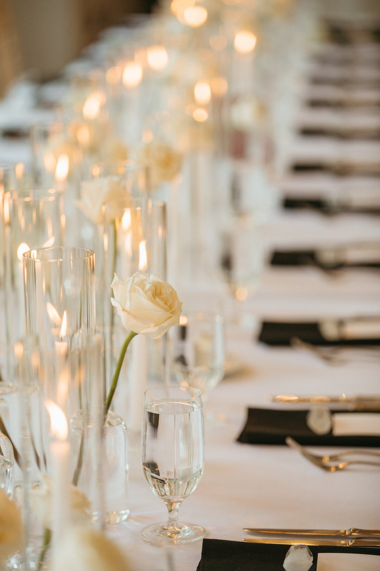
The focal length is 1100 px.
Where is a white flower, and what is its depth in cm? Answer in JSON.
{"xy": [146, 304], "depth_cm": 112.2}
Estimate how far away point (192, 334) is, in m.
1.511
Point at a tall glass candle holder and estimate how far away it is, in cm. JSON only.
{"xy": [124, 261], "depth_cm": 138.8}
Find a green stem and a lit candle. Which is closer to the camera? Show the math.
Green stem: pixel (118, 372), depth ≈ 119.9 cm
Lit candle: pixel (59, 473), depth ≈ 93.9 cm
Depths: 93.9 < 119.9
Answer: lit candle
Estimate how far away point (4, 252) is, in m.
1.402
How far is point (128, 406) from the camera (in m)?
1.390
